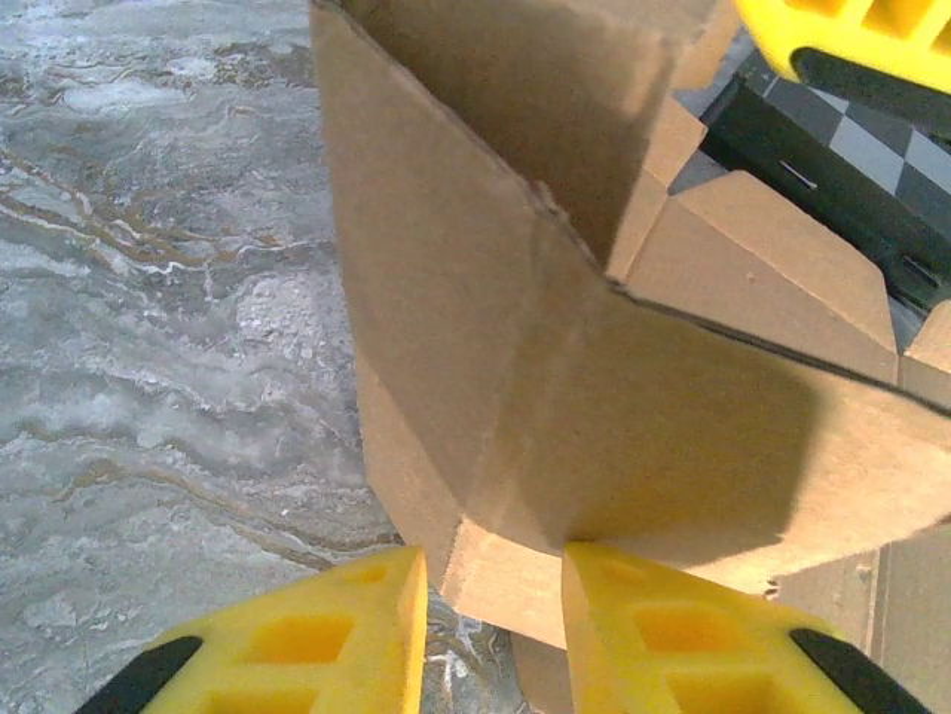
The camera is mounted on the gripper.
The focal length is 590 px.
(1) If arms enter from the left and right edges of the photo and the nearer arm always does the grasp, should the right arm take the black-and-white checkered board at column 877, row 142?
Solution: Yes.
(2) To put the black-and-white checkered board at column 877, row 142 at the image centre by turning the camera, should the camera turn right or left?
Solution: Right.
